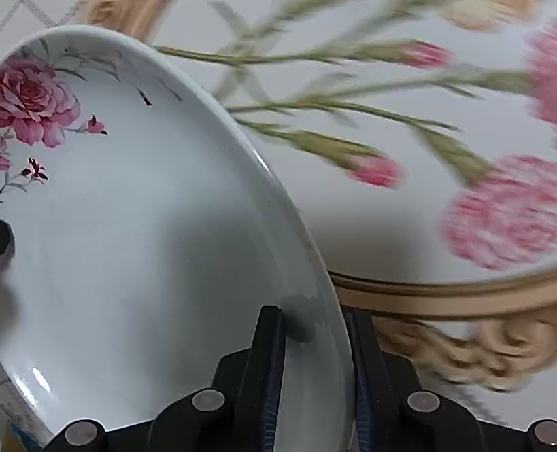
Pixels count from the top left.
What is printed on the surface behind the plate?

It has pink flowers with green stems and tan scrollwork on a pale background.

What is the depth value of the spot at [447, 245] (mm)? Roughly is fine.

118

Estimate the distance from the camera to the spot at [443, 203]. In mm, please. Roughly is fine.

116

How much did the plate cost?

The photo doesn't show the plate's price, so I can't tell.

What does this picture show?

A white plate is held close to the camera by a black gripper, above a pale surface with a printed pattern.

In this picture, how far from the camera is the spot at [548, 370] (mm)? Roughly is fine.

109

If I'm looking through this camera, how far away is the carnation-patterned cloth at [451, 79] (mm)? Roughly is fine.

109

